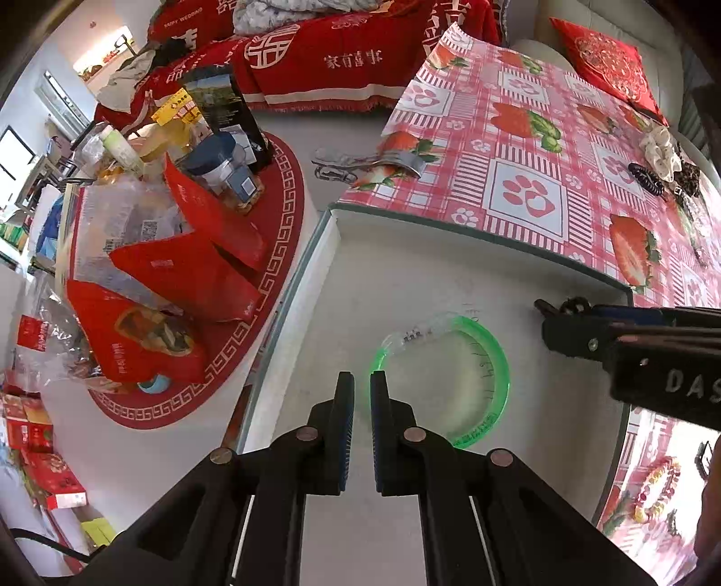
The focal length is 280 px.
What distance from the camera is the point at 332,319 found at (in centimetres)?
16.9

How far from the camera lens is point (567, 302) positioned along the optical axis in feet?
0.455

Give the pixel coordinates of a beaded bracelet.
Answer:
[654,487]

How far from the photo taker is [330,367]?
160 millimetres

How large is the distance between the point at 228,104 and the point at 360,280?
0.432 m

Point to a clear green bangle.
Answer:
[505, 383]

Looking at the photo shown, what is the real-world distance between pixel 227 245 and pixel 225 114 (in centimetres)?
26.8

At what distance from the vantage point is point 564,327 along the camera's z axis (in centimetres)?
10.8

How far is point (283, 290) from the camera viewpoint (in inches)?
15.95

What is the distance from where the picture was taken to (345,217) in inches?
6.42

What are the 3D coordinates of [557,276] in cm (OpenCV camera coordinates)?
(12.0, -2.0, 14.2)

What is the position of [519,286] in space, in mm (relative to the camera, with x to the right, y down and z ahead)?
(99, -14, 157)

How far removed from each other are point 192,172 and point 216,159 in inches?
1.77

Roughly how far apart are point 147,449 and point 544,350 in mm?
606

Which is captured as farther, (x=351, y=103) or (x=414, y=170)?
(x=351, y=103)

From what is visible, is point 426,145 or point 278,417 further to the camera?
point 426,145

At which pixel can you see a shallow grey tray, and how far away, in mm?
(406, 280), 170 mm

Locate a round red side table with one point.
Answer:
(282, 203)

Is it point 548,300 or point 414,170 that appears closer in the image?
point 548,300

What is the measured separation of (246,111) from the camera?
1.185 feet

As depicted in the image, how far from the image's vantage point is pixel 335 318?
16.9 centimetres
